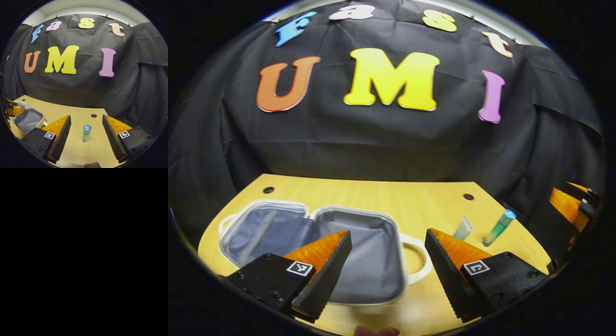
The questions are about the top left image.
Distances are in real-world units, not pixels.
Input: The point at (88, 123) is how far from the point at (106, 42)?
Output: Taking depth into account, the point at (106, 42) and the point at (88, 123) are 96.1 centimetres apart.
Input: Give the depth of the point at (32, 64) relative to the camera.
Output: From the lens, the point at (32, 64) is about 81.4 centimetres away.
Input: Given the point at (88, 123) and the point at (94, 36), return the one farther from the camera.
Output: Looking at the point at (88, 123) and the point at (94, 36), the one further back is the point at (94, 36).
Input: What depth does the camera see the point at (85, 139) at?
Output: In this image, the depth of the point at (85, 139) is roughly 32.8 centimetres.
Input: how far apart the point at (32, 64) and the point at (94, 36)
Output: Taking depth into account, the point at (32, 64) and the point at (94, 36) are 86.5 centimetres apart.
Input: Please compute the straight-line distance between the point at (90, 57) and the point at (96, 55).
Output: The 3D distance between the point at (90, 57) and the point at (96, 55) comes to 7.7 centimetres.
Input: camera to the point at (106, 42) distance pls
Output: The distance between the lens and the point at (106, 42) is 73.5 centimetres.
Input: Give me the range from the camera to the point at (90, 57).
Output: In this image, the depth of the point at (90, 57) is roughly 74.7 centimetres.
